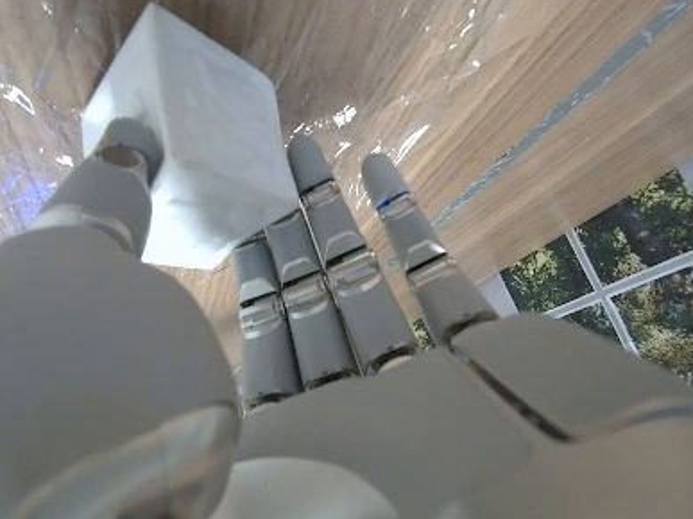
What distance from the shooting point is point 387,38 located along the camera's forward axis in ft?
0.58

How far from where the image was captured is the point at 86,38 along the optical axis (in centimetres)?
12.4

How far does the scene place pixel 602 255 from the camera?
535mm

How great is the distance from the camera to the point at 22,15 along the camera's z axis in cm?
11.0

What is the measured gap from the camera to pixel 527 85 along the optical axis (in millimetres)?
247

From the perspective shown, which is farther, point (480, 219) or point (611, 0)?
point (480, 219)

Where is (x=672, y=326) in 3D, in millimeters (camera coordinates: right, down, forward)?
(332, 66, 483)

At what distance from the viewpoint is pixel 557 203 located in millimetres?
451

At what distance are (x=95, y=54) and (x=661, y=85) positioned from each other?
1.109 feet

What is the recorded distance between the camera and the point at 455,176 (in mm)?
314

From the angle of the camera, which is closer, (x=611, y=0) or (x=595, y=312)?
(x=611, y=0)

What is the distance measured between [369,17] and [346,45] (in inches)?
0.51

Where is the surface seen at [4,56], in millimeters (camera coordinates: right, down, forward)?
(-113, -62, 117)

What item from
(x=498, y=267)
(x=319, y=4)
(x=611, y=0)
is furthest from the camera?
(x=498, y=267)

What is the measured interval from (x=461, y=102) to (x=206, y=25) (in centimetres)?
14.9

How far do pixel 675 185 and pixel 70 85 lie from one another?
548mm

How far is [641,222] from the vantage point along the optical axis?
50.1 cm
